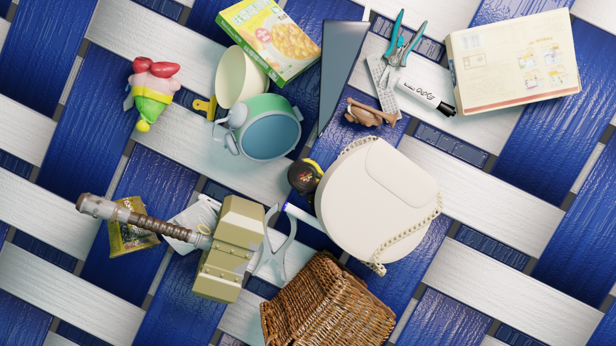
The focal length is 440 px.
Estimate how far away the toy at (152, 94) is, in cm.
85.8
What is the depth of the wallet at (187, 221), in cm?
89.9
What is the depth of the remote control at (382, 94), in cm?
85.2
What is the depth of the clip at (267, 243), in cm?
90.1
